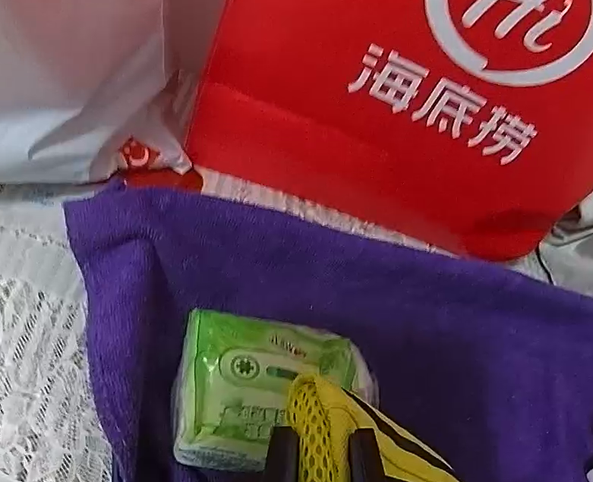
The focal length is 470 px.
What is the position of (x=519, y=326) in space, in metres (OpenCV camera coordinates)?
(0.133, 0.048, 0.253)

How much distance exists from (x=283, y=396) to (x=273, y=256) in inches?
2.54

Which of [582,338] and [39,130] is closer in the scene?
[39,130]

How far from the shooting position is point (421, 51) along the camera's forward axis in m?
0.192

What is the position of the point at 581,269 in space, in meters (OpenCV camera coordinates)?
(0.209, 0.014, 0.298)

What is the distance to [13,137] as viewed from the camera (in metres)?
0.165

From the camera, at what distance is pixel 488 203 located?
251mm

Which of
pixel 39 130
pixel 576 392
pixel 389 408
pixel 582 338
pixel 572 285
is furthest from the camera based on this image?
pixel 572 285

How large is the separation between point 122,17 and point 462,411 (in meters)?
0.241

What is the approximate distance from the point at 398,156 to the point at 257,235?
9.2 cm

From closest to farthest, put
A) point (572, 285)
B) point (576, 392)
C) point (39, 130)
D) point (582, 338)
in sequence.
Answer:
point (39, 130)
point (576, 392)
point (582, 338)
point (572, 285)

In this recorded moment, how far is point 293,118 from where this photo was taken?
228 millimetres

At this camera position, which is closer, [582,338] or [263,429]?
[263,429]

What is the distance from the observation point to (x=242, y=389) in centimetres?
14.9

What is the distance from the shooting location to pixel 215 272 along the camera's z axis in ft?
0.609

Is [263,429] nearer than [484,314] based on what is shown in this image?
Yes

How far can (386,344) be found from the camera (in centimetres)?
21.7

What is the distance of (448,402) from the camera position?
0.210 metres

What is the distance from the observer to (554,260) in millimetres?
321

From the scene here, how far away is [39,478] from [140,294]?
7.6 centimetres

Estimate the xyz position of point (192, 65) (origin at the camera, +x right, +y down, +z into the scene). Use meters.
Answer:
(-0.058, -0.099, 0.244)

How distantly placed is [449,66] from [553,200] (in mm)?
109

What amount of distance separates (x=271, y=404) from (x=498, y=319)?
160 mm
